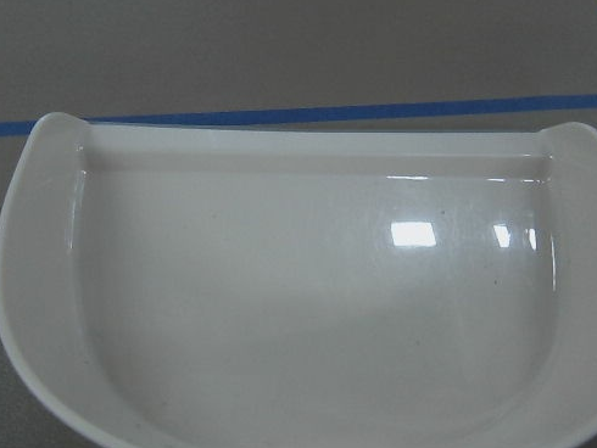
Query: How far does the spot at pixel <7, 382> lie from the point of view of this shot? No need to be exact. Tell me briefly.
Result: That's 9 in.
Query: How far does the spot at pixel <23, 322> lie from the point of view of this shot? No need to be exact. Tell me briefly.
Result: That's 8 in.
Query: How far does the spot at pixel <377, 99> lie from the point of view of this shot? No need to be exact. Tell me briefly.
Result: That's 12 in.
Query: How far does the spot at pixel <87, 1> lie from the point of view of this shot? No need to be exact. Tell me briefly.
Result: That's 14 in.
Query: How far does the spot at pixel <70, 404> lie from the point of view of this shot? No need to be exact. Tell me briefly.
Result: That's 7 in.
Query: How far does the spot at pixel <487, 337> lie from the point of view of this shot? No need to be exact. Tell me briefly.
Result: That's 9 in.
Query: Length of the straight line joining the spot at pixel <23, 322> and the spot at pixel <87, 1>? No need to be exact. Tell me briefly.
Result: Roughly 9 in in a straight line.
